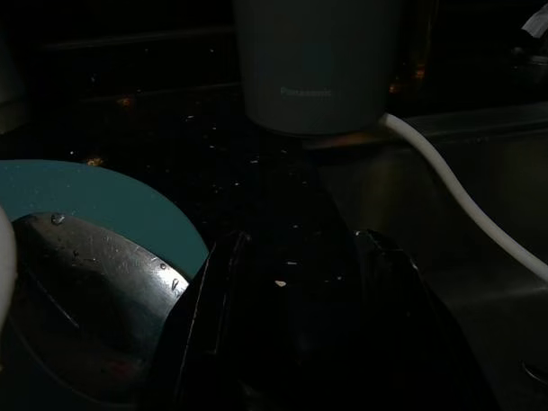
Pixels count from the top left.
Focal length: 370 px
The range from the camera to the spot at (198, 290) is 3.0 inches.
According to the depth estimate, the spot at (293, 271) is 6.2 inches from the camera.
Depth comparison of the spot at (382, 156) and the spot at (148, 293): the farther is the spot at (382, 156).
